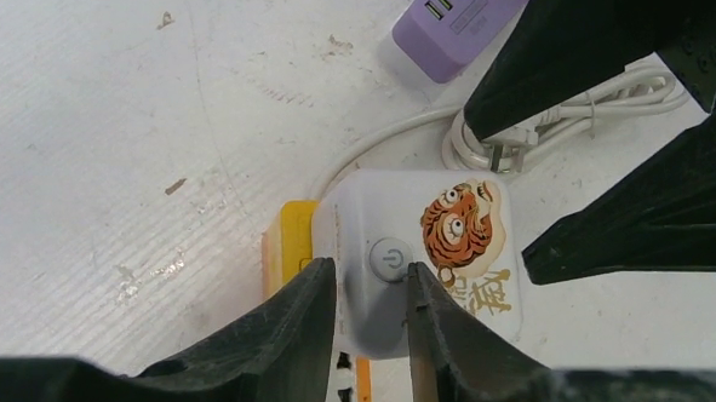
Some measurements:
Taking x as the pixel column, increasing rightward, which object would argmin over x return: the purple power strip seen at column 457, row 16 or the orange power strip seen at column 290, row 243?
[A] the orange power strip
[B] the purple power strip
[A] the orange power strip
Turn this picture upside down. Is the purple power strip seen at column 457, row 16 then on the left or right of the orange power strip seen at column 290, row 243?
[A] left
[B] right
[A] left
